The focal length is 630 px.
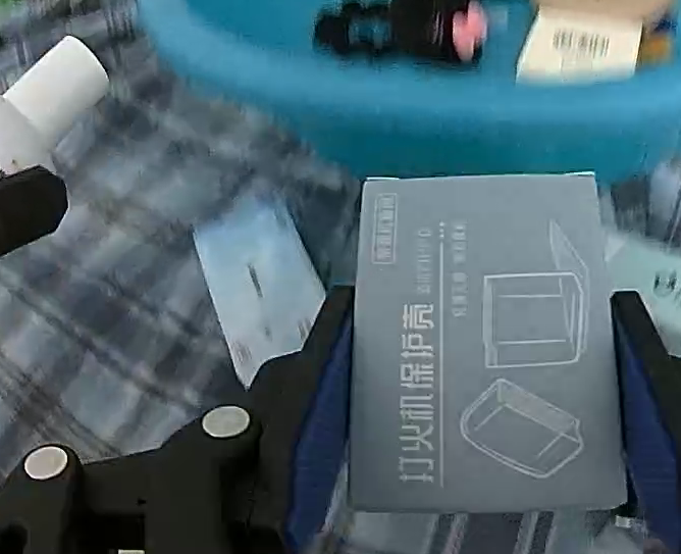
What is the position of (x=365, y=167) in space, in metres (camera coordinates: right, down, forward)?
(0.010, -0.043, 0.249)

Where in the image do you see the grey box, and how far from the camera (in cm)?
(486, 350), 10.5 cm

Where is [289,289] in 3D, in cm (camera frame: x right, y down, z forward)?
(-1.9, 0.5, 23.0)

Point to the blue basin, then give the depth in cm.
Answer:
[277, 64], 18.1 cm

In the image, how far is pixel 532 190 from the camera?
4.45 inches

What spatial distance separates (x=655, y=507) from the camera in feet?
0.244

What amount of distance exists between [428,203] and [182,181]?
0.724ft

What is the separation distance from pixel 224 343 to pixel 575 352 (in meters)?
0.167

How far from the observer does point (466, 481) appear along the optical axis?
9.9 centimetres

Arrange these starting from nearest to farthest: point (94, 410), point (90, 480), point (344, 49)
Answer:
point (90, 480)
point (94, 410)
point (344, 49)

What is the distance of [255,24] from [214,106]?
2.06 inches

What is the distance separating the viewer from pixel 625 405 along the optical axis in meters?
0.095

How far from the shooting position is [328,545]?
0.191 metres

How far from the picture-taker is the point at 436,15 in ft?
0.991

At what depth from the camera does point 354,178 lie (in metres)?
0.289

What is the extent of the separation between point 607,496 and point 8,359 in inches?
10.18

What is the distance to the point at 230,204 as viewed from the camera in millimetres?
294

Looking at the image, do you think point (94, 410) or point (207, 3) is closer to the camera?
point (94, 410)

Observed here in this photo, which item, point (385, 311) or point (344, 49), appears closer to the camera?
point (385, 311)
